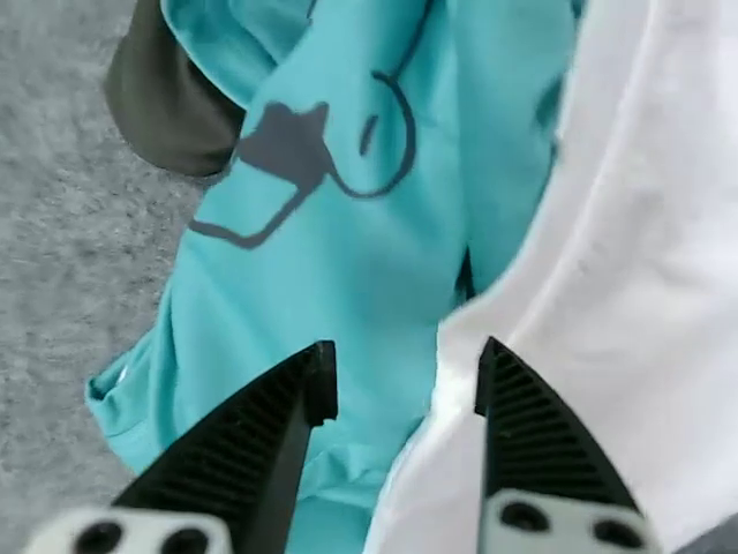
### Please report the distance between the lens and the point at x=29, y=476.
22.3cm

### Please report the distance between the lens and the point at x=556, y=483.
8.4cm

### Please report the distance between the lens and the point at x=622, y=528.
7.5cm

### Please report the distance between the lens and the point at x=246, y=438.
9.6cm

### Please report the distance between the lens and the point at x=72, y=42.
19.6cm

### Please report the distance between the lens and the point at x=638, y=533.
7.4cm

